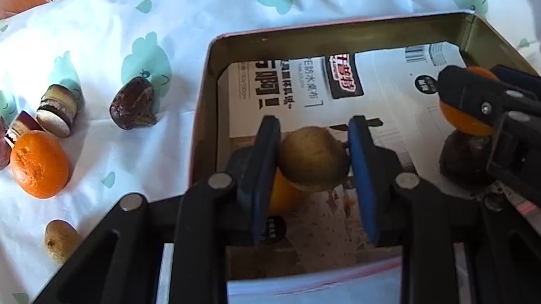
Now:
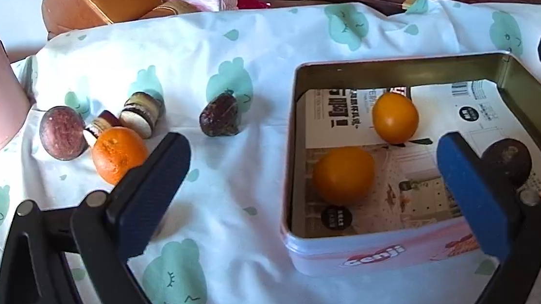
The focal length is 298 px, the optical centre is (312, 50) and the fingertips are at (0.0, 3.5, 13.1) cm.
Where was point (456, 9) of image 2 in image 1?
out of view
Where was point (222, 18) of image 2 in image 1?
out of view
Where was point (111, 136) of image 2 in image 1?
[24, 143]
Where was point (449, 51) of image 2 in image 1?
[400, 11]
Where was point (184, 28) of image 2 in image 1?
[96, 5]
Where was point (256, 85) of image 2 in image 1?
[174, 63]
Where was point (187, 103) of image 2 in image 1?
[104, 91]
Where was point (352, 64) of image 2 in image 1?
[280, 32]
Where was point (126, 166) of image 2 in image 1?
[42, 176]
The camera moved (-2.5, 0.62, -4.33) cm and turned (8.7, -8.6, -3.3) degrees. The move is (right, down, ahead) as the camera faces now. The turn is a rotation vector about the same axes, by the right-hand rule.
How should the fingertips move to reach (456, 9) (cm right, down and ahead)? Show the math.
Same point in image 1: out of view, so can't triangulate
Estimated depth ≈ 28.8 cm
Right of the camera ≈ 15.4 cm
Down from the camera ≈ -4.3 cm
From the fingertips = (right, down, depth) − fingertips = (15.4, -4.3, 28.8) − (0.0, 3.5, 13.1) = (15.4, -7.8, 15.7) cm
If I closed now, would that point be between the fingertips? no
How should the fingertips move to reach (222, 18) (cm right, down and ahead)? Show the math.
Same point in image 1: out of view, so can't triangulate
Estimated depth ≈ 29.2 cm
Right of the camera ≈ -9.1 cm
Down from the camera ≈ -3.3 cm
From the fingertips = (right, down, depth) − fingertips = (-9.1, -3.3, 29.2) − (0.0, 3.5, 13.1) = (-9.1, -6.8, 16.1) cm
If I closed now, would that point be between the fingertips? no
